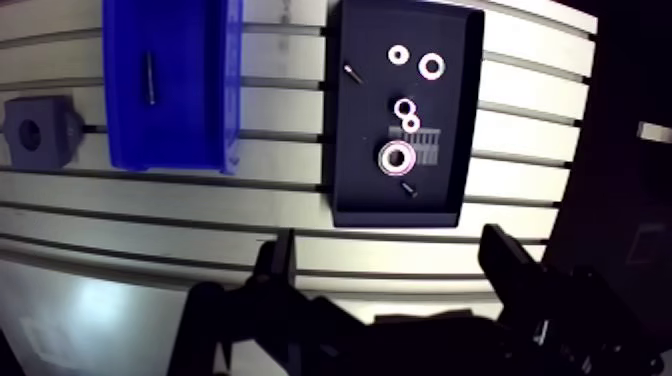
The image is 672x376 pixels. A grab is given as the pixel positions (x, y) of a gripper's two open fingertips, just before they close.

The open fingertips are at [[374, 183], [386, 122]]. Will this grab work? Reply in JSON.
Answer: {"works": true}

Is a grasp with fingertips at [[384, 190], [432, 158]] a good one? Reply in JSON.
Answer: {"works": false, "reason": "slips"}

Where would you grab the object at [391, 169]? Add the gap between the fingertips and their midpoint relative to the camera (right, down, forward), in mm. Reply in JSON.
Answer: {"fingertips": [[370, 173], [418, 137]], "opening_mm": 57, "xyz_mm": [68, -34, 355]}

